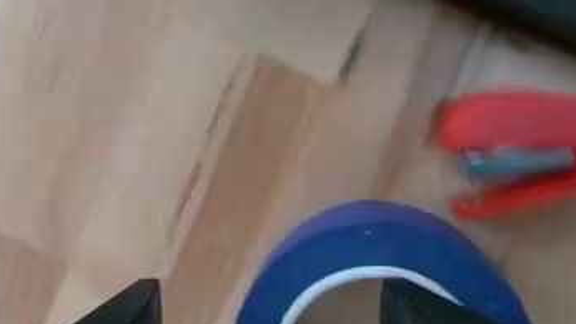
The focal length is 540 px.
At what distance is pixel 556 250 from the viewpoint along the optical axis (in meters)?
0.131

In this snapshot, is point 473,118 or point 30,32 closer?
point 473,118

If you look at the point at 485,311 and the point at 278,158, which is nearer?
the point at 485,311

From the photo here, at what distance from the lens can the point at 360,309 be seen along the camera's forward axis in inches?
5.42

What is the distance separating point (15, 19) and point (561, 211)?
145mm

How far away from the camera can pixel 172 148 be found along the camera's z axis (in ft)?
0.452

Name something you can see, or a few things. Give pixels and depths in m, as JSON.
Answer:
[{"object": "red stapler", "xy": [551, 148], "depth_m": 0.114}, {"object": "purple tape roll", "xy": [360, 238], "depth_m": 0.113}]

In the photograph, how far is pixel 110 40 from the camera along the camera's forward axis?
0.448ft

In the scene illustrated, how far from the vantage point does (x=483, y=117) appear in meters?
0.115

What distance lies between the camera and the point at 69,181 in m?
0.143

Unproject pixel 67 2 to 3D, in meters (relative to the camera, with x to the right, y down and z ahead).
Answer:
(-0.057, -0.042, 0.137)

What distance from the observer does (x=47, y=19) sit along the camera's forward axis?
139 millimetres

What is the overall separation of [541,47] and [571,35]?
0.014 metres

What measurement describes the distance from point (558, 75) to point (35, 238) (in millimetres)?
139

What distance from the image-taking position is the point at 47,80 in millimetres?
140

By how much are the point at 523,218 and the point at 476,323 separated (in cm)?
5.4

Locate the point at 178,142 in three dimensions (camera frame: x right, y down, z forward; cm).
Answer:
(-2.8, -0.5, 13.7)
